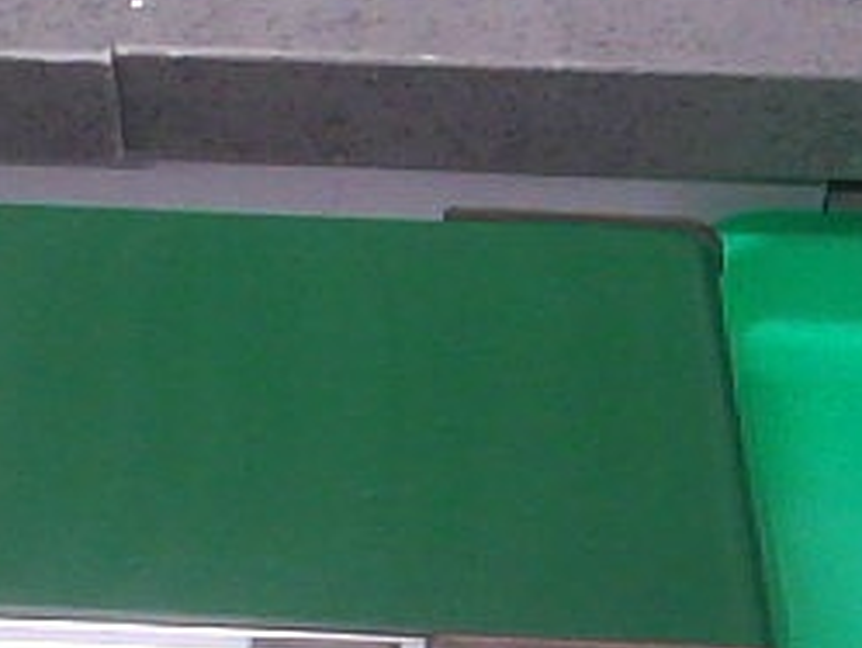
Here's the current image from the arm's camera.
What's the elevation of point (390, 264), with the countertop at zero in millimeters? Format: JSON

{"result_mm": 0}

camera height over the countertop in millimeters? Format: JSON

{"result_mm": 318}

